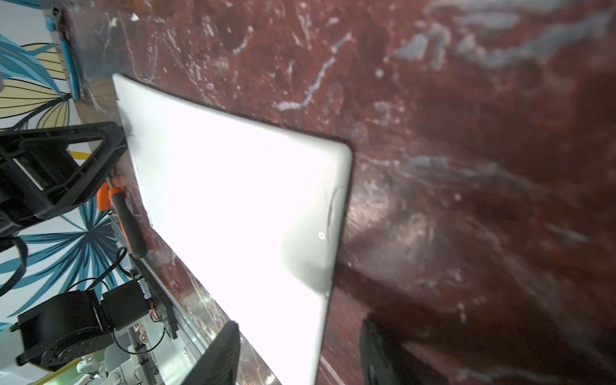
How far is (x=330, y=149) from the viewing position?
83mm

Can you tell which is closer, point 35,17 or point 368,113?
point 368,113

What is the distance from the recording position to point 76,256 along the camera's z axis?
568 millimetres

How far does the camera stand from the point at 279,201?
0.108 metres

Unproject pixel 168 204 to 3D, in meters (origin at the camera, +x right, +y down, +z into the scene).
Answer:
(-0.131, 0.010, 0.220)

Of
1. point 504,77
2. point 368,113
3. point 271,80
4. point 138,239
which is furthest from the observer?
point 138,239

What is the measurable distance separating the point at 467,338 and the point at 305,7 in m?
0.104

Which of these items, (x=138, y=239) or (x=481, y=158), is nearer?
(x=481, y=158)

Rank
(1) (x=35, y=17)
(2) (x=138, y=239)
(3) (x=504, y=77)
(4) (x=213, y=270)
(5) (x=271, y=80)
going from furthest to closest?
1. (1) (x=35, y=17)
2. (2) (x=138, y=239)
3. (4) (x=213, y=270)
4. (5) (x=271, y=80)
5. (3) (x=504, y=77)

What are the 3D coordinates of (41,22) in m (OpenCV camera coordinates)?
(-0.526, -0.312, 0.456)

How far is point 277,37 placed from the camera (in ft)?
0.283

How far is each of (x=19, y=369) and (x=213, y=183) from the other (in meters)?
0.386

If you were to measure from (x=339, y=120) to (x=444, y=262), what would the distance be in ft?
0.164

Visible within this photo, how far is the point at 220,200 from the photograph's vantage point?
14.6cm

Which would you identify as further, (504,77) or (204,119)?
(204,119)

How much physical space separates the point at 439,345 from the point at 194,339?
0.337m

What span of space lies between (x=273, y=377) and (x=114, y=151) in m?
0.242

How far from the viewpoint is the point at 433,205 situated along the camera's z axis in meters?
0.067

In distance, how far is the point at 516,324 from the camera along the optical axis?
0.202 ft

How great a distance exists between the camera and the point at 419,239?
72 mm

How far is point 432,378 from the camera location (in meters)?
0.083

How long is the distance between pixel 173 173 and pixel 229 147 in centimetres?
9.3

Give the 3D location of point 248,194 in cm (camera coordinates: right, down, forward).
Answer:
(-3.1, 0.1, 12.3)
